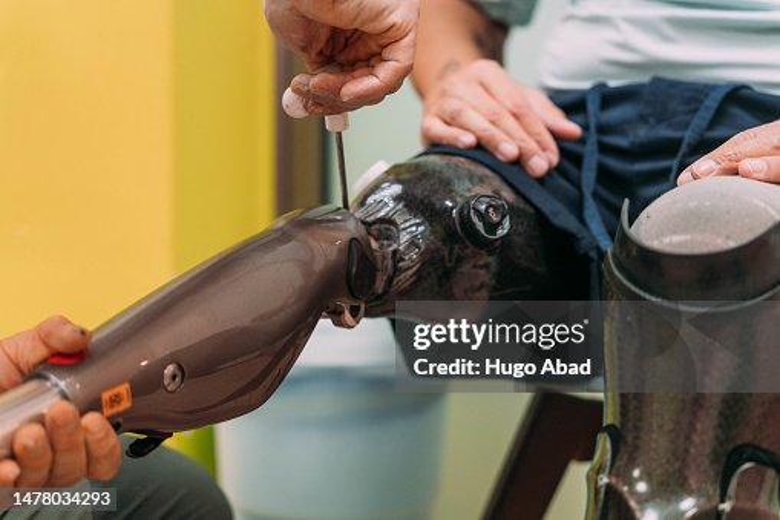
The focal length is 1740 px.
**Question:** What's the z-distance of the screwdriver seen at x=330, y=126 from the camera? Don't use digits.
**Answer:** One hundred fifty-eight centimetres

